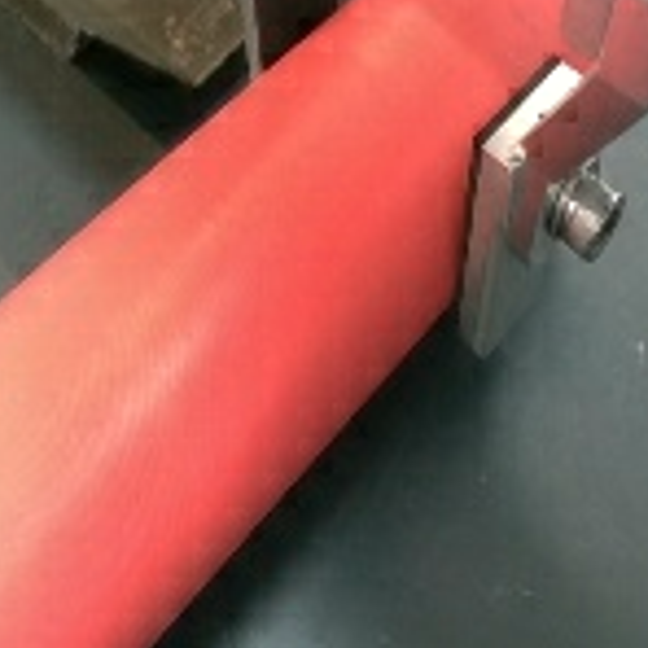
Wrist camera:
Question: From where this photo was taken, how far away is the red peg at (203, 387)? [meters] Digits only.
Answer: 0.108

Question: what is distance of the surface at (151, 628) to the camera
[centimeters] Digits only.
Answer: 10.7

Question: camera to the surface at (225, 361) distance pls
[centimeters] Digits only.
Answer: 11.0

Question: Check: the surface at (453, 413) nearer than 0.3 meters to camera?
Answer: Yes

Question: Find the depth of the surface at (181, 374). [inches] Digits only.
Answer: 4.3

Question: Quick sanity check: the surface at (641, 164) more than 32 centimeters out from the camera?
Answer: No

